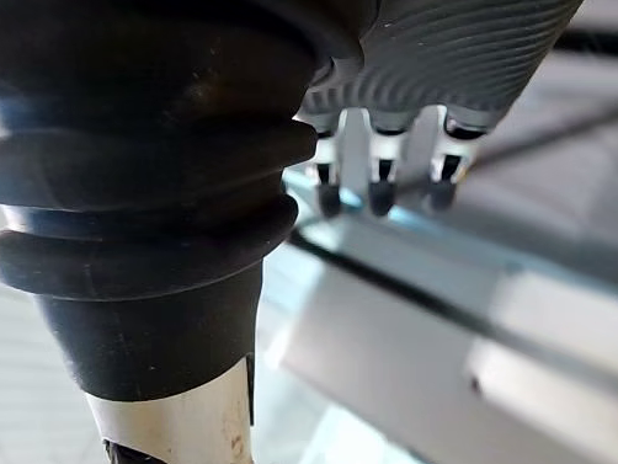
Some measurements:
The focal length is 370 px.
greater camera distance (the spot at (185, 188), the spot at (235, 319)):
The spot at (235, 319)
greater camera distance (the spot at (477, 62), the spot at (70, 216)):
The spot at (477, 62)
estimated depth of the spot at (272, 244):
0.07m
